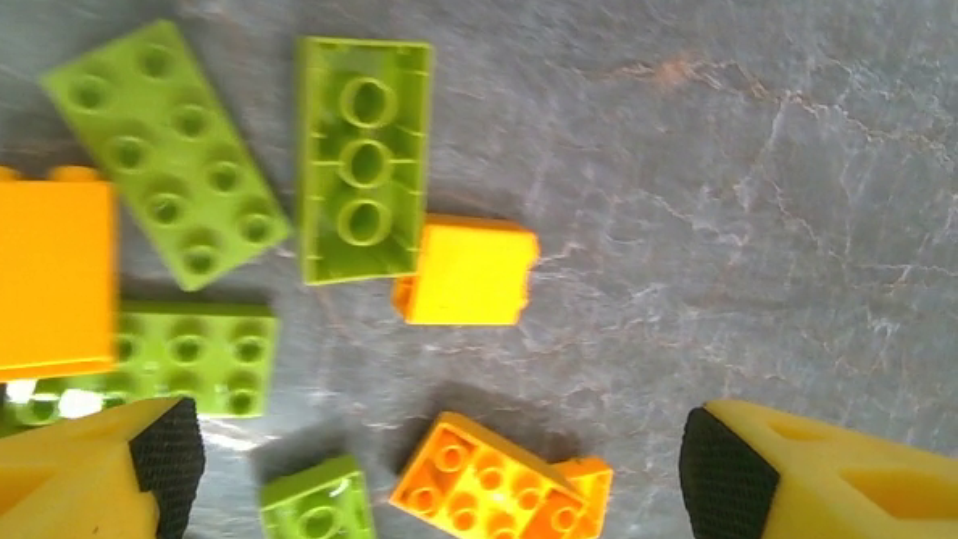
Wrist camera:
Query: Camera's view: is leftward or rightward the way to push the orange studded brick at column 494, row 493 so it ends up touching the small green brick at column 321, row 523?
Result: leftward
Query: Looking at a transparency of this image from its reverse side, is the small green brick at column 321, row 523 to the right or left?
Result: right
